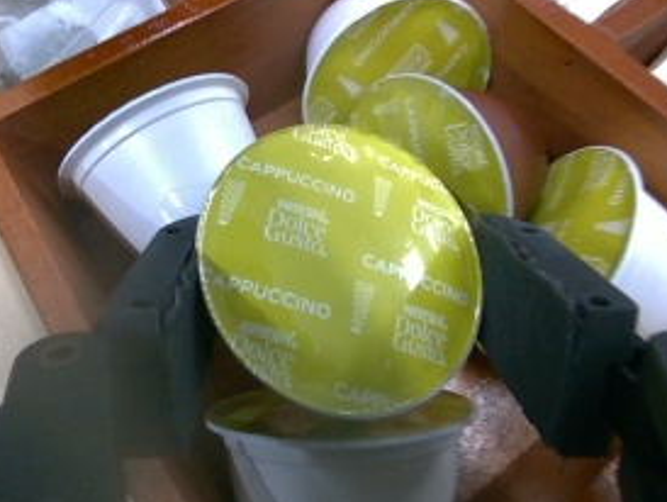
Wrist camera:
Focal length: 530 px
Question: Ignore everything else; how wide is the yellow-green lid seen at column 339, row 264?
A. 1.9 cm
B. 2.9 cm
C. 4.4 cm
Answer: C

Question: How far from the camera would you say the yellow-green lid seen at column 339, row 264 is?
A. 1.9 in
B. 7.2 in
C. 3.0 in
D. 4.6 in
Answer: C

